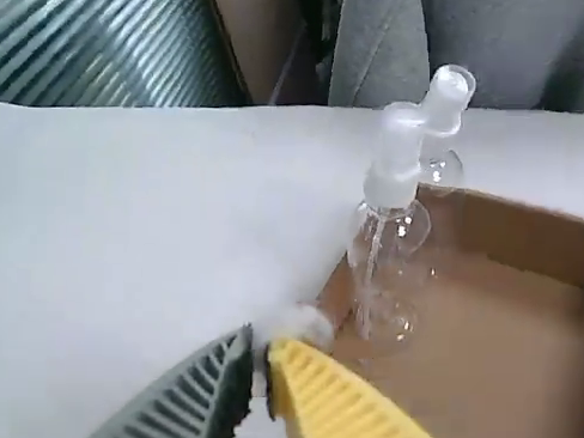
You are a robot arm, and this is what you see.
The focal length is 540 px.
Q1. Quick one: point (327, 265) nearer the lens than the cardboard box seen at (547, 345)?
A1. Nope.

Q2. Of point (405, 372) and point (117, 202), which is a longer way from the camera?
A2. point (117, 202)

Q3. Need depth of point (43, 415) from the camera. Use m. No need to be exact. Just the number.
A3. 0.31

